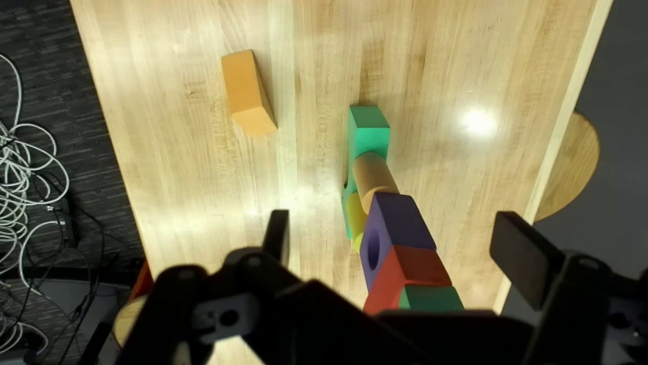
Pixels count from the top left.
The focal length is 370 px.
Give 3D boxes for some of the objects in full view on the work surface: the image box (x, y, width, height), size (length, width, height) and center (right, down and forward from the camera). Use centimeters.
1. orange block: [352, 152, 47, 62]; [4.0, 2.0, 16.0]; [4.4, -2.8, 42.5] cm
2. orange block: [222, 50, 55, 86]; [9.4, 4.3, 5.8]; [-8.5, -9.8, 43.0] cm

